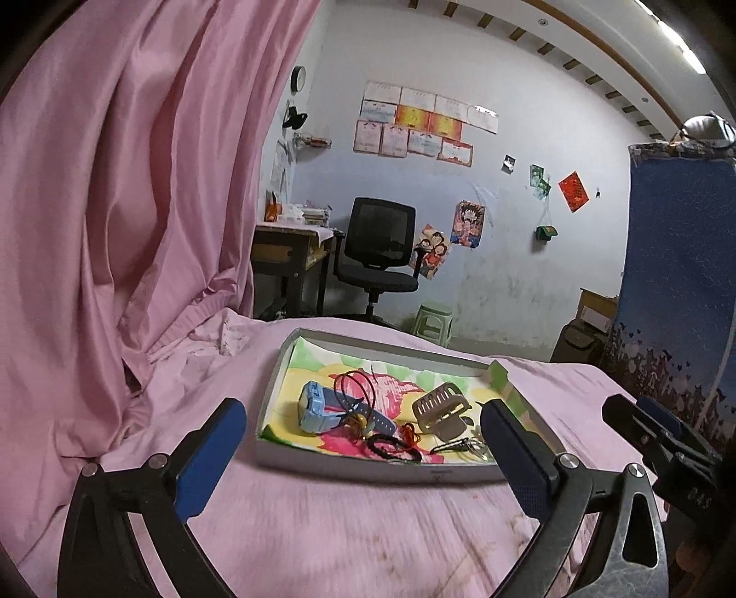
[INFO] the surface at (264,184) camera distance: 1.376 meters
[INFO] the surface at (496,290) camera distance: 2.210 meters
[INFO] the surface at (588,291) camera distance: 1.416 meters
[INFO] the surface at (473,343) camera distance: 2.341 meters
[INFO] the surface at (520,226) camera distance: 2.042 meters
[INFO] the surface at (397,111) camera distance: 1.764 meters
